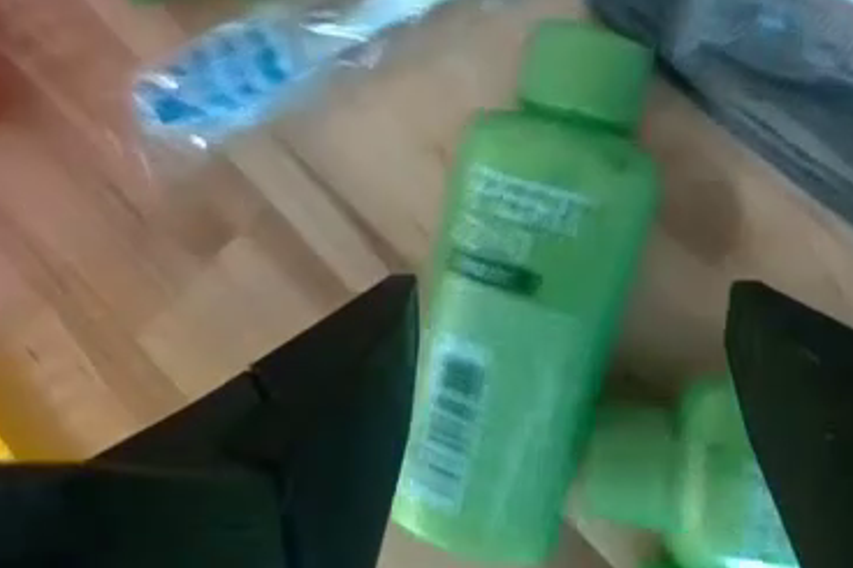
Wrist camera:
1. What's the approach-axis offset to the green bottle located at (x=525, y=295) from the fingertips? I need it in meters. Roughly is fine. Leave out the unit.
0.01
